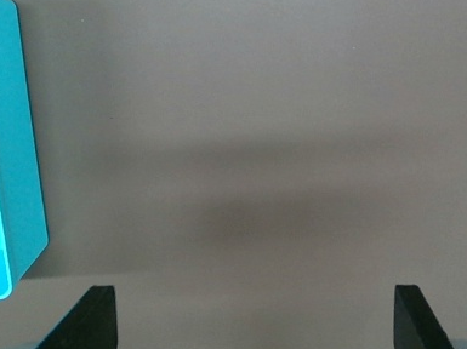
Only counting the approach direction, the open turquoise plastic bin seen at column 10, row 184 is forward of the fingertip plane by 32.1 centimetres.
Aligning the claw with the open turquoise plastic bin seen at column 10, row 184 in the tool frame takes 27.9 centimetres to the left and 3.9 centimetres down.
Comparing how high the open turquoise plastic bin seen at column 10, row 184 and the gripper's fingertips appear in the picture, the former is higher.
